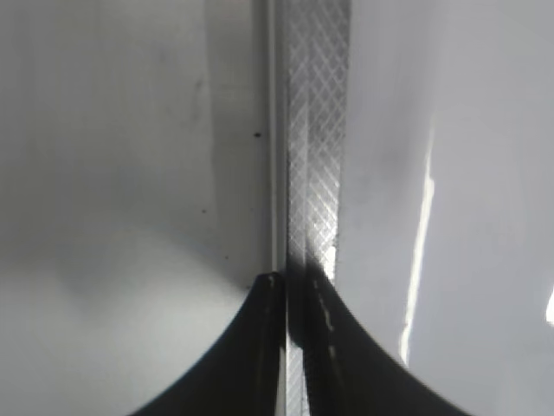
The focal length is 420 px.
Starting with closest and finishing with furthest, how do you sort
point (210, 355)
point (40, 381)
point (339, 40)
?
point (210, 355)
point (339, 40)
point (40, 381)

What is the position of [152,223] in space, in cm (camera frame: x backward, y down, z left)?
(-11.7, 0.8, 3.4)

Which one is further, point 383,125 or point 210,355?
point 383,125

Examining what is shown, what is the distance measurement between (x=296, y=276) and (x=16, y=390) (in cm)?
8.8

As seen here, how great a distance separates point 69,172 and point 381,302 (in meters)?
0.101

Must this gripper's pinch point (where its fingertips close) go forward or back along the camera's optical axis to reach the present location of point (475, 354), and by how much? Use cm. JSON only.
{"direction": "forward", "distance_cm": 4.0}

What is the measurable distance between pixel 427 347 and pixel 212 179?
0.330ft

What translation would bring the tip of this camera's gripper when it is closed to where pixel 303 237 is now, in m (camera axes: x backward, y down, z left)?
(0.008, -0.020, -0.005)

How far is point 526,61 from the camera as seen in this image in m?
0.119

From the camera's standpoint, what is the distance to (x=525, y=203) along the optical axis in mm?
139

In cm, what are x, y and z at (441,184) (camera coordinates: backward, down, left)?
(-12.8, -0.3, -4.9)

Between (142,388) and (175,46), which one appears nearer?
(175,46)

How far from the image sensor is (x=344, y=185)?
119 millimetres

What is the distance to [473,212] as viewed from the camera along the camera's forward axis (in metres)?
0.135

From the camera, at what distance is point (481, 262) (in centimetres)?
14.4

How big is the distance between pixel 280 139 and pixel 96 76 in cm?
4.6

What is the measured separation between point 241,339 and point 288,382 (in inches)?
1.92

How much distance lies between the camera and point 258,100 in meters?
0.108

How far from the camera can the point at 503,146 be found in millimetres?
128

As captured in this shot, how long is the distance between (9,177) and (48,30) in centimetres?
3.6

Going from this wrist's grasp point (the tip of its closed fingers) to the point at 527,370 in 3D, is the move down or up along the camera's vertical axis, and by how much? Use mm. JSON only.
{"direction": "down", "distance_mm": 40}

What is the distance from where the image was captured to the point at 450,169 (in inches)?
5.00

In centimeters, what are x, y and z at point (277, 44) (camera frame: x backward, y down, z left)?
(-10.1, -3.5, 0.0)

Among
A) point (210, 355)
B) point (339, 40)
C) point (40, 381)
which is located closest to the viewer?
point (210, 355)

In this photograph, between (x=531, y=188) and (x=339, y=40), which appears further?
(x=531, y=188)

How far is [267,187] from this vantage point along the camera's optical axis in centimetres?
11.7

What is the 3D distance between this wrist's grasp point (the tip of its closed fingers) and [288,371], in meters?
0.019
